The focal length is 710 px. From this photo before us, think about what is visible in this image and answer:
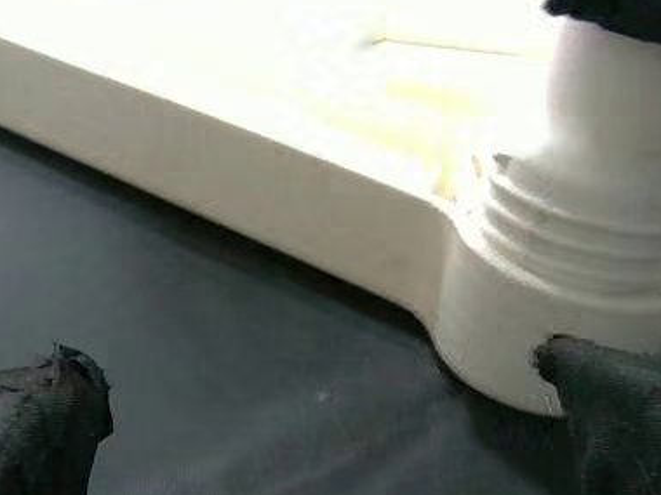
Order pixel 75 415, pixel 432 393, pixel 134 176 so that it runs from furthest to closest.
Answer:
pixel 134 176 → pixel 432 393 → pixel 75 415

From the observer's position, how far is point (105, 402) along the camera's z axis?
0.314ft

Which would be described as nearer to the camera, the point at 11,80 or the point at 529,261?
the point at 529,261

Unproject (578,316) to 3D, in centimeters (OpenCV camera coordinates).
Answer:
(4.9, 1.4, 14.3)

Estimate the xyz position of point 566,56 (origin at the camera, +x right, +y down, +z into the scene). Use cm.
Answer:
(4.2, -3.4, 13.4)

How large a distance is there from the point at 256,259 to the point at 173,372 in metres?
0.055

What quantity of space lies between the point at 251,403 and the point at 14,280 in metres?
0.082

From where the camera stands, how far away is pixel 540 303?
144 millimetres

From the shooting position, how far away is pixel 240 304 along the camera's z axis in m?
0.198

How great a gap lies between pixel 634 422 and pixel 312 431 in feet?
0.300

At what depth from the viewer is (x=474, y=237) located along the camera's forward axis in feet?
0.507

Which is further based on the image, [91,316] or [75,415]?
[91,316]

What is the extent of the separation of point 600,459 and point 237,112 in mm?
143

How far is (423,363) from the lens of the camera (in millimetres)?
186

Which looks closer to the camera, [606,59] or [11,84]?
[606,59]

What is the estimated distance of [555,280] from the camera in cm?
14.3

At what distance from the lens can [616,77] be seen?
0.426 ft

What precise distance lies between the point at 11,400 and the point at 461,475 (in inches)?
4.31

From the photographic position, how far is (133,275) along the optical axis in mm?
203

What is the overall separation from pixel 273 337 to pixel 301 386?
0.063ft

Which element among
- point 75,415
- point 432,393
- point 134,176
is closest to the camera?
point 75,415

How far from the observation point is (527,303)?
146 mm

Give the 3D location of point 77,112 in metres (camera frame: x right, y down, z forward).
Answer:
(-0.084, -0.045, 0.230)
